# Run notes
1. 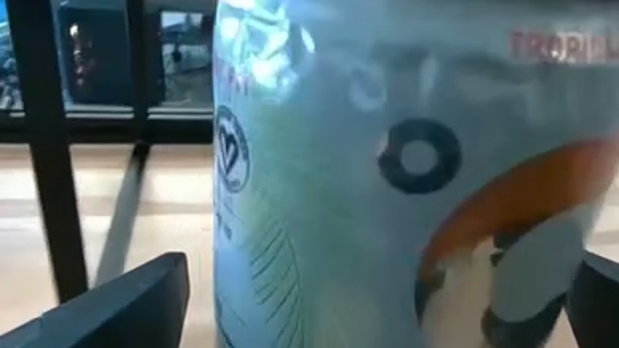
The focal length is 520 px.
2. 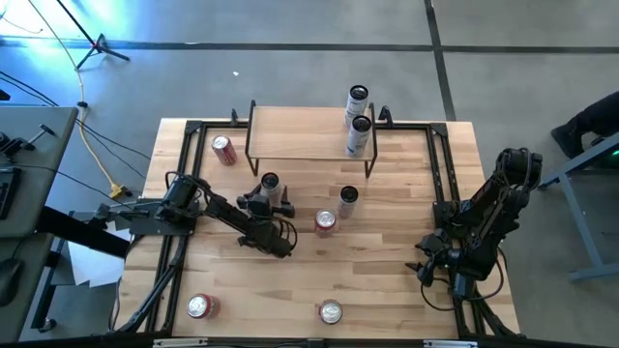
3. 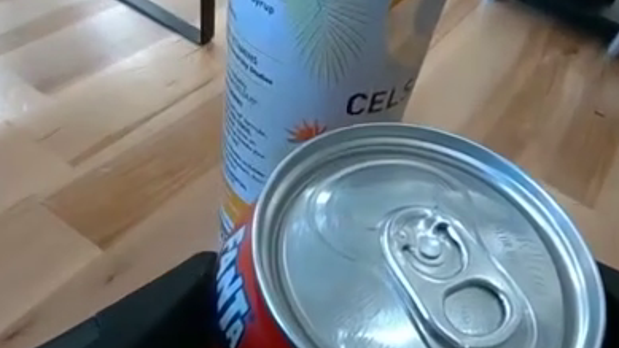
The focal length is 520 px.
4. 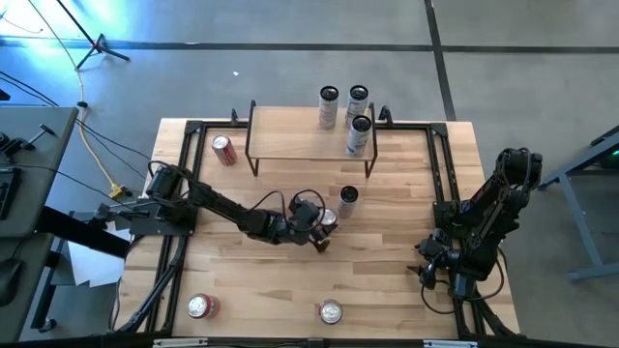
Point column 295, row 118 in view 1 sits 0.054 m from the camera.
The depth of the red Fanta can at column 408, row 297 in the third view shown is 0.077 m.
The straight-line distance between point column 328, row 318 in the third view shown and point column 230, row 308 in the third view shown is 0.018 m.
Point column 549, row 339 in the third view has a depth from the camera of 0.077 m.
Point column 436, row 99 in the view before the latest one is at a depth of 0.319 m.
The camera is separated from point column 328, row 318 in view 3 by 0.075 m.
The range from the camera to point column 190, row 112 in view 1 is 0.384 m.
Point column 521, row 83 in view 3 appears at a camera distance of 0.348 m.
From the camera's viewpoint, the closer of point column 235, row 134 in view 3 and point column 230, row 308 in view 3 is point column 230, row 308 in view 3.
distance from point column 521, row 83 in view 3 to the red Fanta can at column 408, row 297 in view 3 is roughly 0.311 m
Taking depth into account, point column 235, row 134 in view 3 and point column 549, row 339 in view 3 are 0.111 m apart.
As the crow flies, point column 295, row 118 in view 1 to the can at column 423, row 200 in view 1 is 0.016 m.
